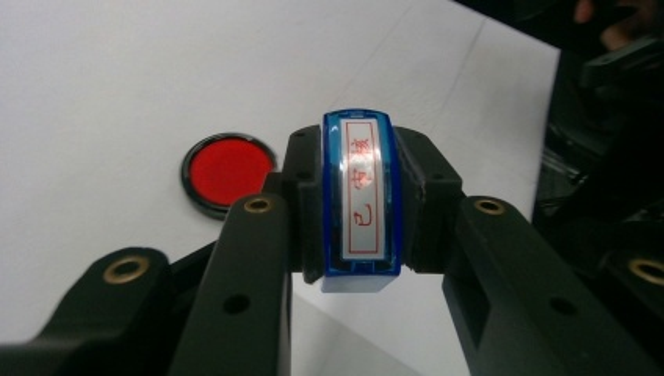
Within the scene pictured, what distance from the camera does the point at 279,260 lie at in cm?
6.3

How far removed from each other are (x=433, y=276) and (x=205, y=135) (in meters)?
0.201

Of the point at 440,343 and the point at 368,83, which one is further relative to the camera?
the point at 368,83

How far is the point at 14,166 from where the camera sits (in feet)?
0.722

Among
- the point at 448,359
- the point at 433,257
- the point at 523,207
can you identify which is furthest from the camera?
the point at 523,207

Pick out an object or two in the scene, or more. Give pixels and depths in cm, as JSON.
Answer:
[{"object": "blue stamp", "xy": [360, 202], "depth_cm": 9.6}]

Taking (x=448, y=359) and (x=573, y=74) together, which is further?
(x=573, y=74)

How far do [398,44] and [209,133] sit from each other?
0.239 m

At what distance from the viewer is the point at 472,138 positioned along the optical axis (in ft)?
1.076

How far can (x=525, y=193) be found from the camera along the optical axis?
306 millimetres

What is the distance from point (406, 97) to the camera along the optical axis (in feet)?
1.108

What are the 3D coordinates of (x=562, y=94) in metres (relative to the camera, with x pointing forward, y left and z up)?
(0.797, -0.545, 0.221)

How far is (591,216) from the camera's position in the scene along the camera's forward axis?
42.6 cm

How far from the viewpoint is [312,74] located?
326 millimetres

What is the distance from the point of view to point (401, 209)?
0.321ft

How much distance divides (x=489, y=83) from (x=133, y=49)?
0.361 m

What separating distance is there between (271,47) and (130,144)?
0.537 ft

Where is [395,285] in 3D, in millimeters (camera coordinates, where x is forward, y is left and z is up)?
(233, -43, -67)
